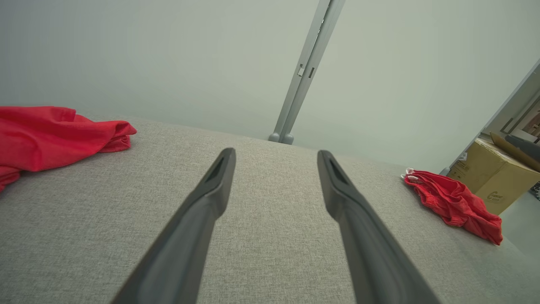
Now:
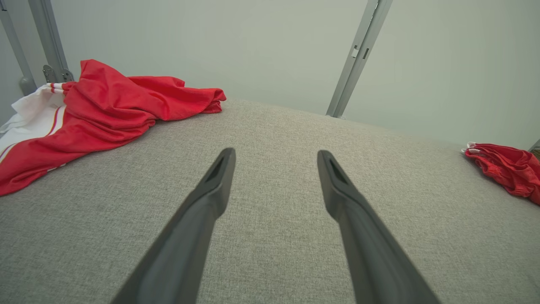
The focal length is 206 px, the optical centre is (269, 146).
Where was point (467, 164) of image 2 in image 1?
[407, 192]
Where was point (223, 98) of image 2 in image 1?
[132, 131]
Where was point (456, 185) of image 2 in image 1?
[398, 224]
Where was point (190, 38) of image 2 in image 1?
[107, 45]
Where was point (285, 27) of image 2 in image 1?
[225, 40]
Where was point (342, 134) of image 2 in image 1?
[283, 169]
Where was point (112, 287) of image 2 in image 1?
out of view
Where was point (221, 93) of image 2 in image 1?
[126, 125]
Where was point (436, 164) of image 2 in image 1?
[378, 198]
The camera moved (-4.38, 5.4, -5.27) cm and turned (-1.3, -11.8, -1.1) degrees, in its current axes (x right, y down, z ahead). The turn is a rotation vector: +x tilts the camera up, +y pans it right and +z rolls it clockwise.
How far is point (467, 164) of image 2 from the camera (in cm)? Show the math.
Match in image 1: (407, 192)
Lens distortion: too large to triangulate
Estimated depth ~ 39.1 cm
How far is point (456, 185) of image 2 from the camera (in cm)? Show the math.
Match in image 1: (398, 224)
Lens distortion: too large to triangulate
Estimated depth ~ 32.1 cm
